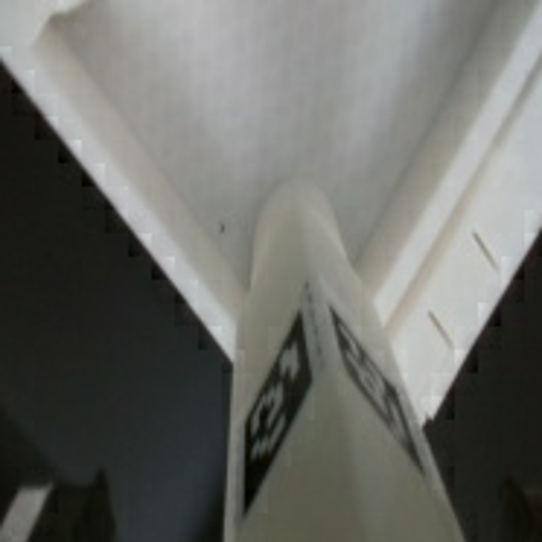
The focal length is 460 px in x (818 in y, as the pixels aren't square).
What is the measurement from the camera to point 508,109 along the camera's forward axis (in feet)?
0.462

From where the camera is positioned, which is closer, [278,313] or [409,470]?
[409,470]

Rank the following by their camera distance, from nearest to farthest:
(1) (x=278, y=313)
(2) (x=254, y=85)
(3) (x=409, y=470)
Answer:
1. (3) (x=409, y=470)
2. (1) (x=278, y=313)
3. (2) (x=254, y=85)

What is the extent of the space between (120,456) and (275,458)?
133 mm

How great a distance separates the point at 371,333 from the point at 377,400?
2.7 cm

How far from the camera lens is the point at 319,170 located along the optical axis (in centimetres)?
16.9

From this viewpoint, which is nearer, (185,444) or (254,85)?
(254,85)

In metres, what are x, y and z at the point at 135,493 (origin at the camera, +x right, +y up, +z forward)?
(-0.059, -0.054, 0.200)

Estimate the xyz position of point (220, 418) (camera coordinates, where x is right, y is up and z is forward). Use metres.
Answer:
(-0.021, -0.035, 0.192)

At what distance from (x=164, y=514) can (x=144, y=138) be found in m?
0.093

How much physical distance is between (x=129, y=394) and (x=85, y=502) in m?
0.114

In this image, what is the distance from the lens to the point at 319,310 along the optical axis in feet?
0.312

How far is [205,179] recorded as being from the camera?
170 millimetres

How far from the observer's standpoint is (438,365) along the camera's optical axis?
0.154 metres

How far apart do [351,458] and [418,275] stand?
0.093 metres

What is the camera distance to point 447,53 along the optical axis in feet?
0.528

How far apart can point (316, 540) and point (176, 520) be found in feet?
0.499

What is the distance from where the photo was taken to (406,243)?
148 millimetres

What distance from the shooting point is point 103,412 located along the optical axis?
7.55 inches

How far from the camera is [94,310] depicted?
0.183m

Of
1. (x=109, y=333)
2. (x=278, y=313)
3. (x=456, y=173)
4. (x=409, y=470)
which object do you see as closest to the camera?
(x=409, y=470)

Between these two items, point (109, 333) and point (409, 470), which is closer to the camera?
point (409, 470)

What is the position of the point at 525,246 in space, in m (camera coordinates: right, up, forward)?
(0.081, 0.004, 0.146)
